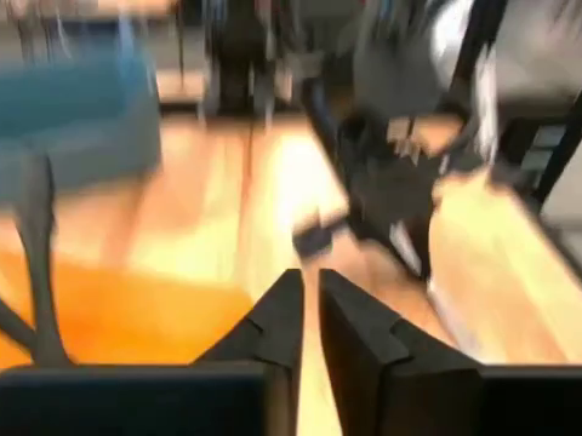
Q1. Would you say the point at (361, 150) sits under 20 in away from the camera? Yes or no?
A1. Yes

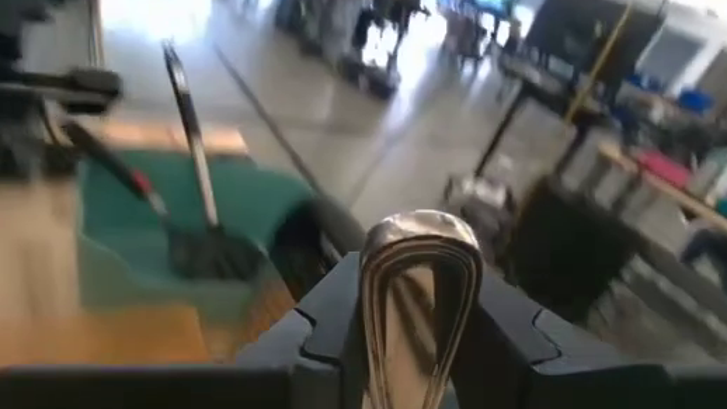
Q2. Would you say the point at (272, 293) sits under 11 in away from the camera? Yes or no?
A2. No

